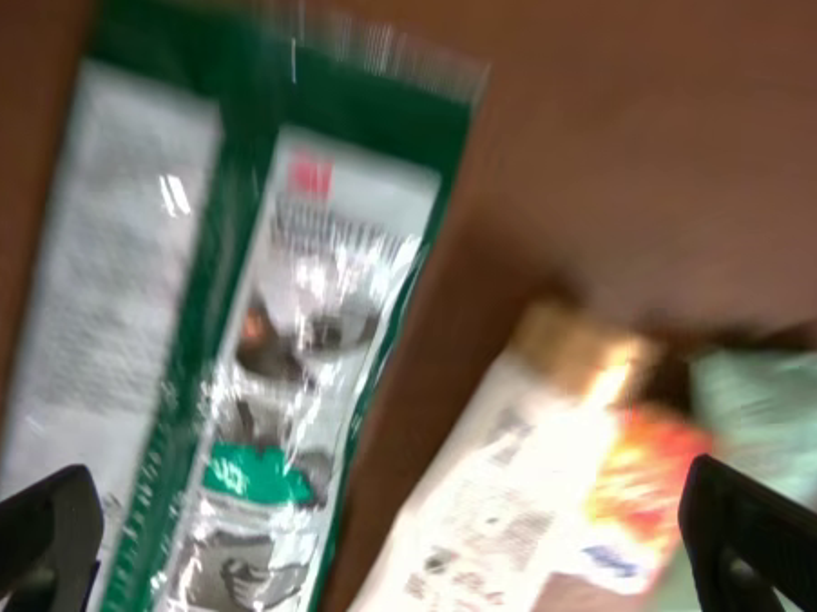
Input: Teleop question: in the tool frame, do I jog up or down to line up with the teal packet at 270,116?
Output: up
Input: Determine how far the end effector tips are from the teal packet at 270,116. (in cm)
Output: 16.2
